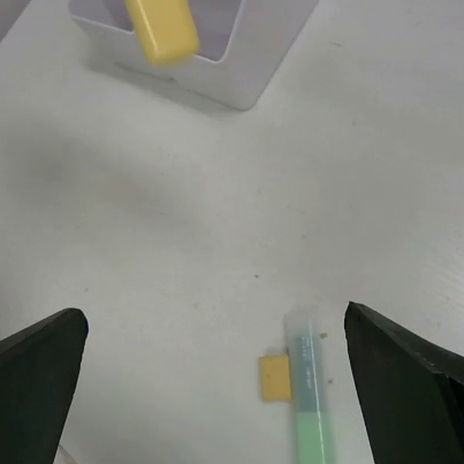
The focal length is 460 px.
### Which thirds line would the yellow highlighter seen at (157, 5) have to cross the centre of the frame to reach: right or left?
right

### In the camera view, does sliding the green highlighter seen at (316, 459) away from the yellow highlighter seen at (157, 5) mean moving it right or left?
right

### Nudging the green highlighter seen at (316, 459) sideways with fingers on its left side in the camera's view: away from the gripper or toward the gripper?
away from the gripper

### If a depth image from this camera shows near things brighter, would the green highlighter seen at (316, 459) appear brighter than the yellow highlighter seen at (157, 5)?
no

